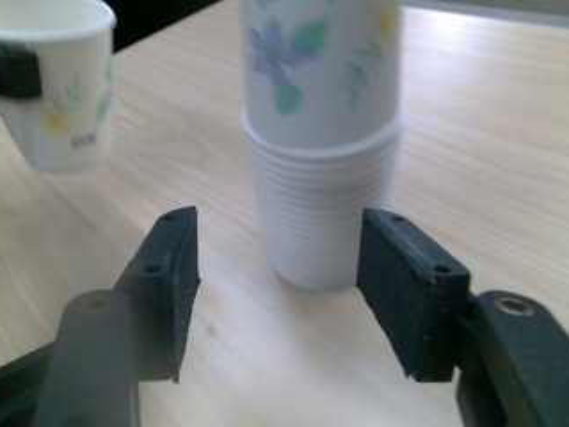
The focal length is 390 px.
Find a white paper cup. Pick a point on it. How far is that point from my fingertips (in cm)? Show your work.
Where the fingertips would meet: at (275, 242), depth ≈ 11.2 cm
White paper cup: at (319, 184), depth ≈ 16.2 cm
Ahead = object depth - fingertip depth = 16.2 - 11.2 = 5.0 cm
Right of the fingertips ≈ 2.3 cm
Down from the fingertips ≈ -2.1 cm
Straight-line distance = sqrt(ahead^2 + right^2 + down^2) = sqrt(5.0^2 + 2.3^2 + (-2.1)^2) = 5.9 cm
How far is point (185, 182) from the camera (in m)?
0.312
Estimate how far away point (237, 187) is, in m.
0.297
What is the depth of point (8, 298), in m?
0.261
